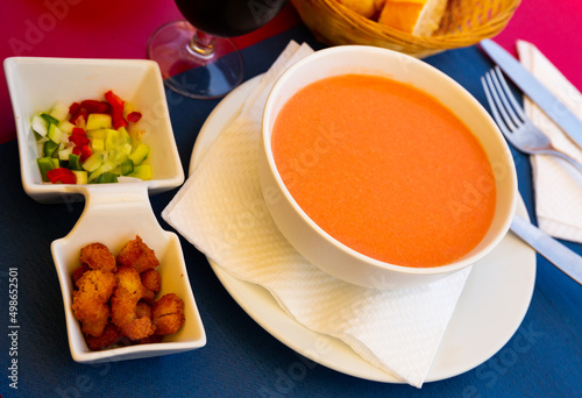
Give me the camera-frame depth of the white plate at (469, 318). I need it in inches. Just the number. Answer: 19.8
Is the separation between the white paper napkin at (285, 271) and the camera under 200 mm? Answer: no
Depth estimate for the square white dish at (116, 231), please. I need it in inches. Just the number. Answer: 18.3
